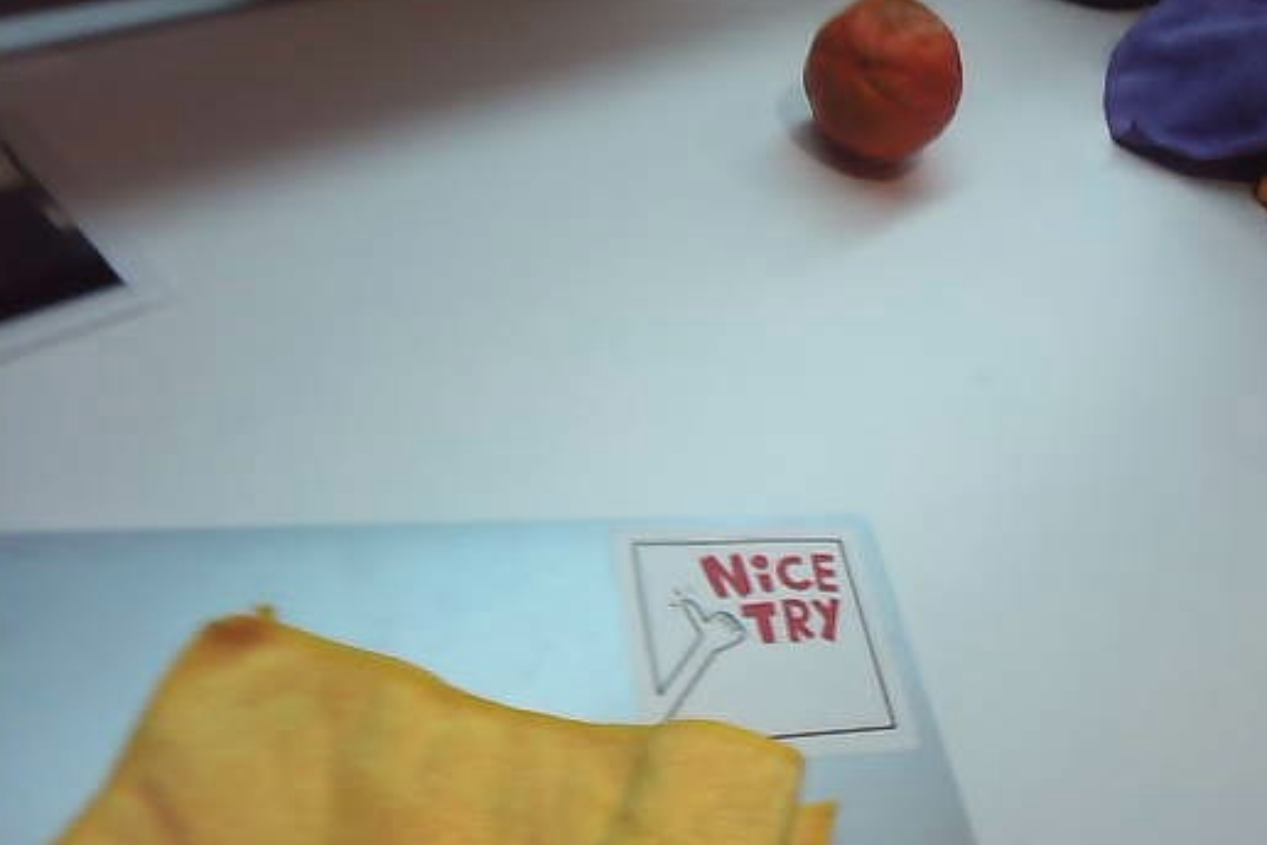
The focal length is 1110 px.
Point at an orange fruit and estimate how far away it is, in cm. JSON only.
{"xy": [882, 67], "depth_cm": 53.0}
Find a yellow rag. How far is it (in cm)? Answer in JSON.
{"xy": [320, 833], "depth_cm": 28.1}
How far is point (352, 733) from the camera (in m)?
0.295
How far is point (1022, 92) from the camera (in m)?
0.673
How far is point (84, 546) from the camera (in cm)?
32.6
